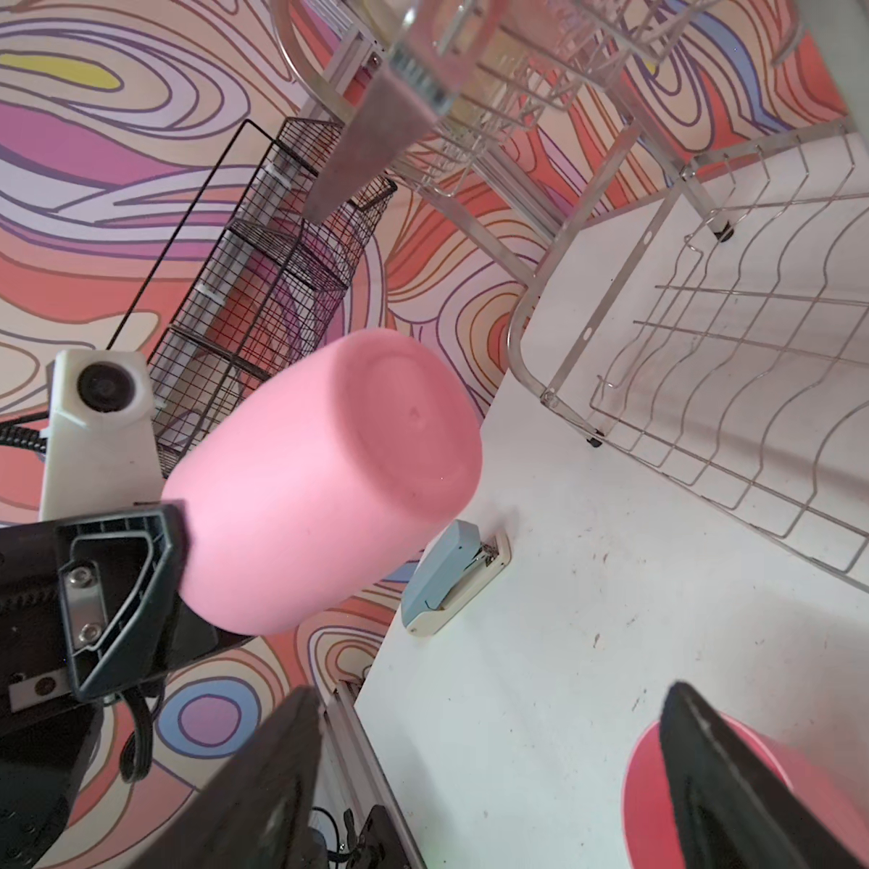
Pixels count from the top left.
[request] What would it take, sideways and vertically, for the arm to point at the pink cup at (328, 478)?
[reply] 1.5 inches to the left, 0.8 inches up
[request] What's the z-distance of the pink cup at (328, 478) from the camera?
[reply] 5.0 inches
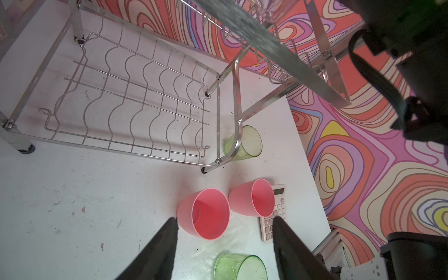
[request] What would it take, sideways and vertically, for the arm to point at the translucent green cup at (235, 266)?
[reply] 0.8 inches to the right, 9.8 inches down
[request] What's the z-distance of the translucent green cup at (235, 266) from the camera?
[reply] 11.7 inches
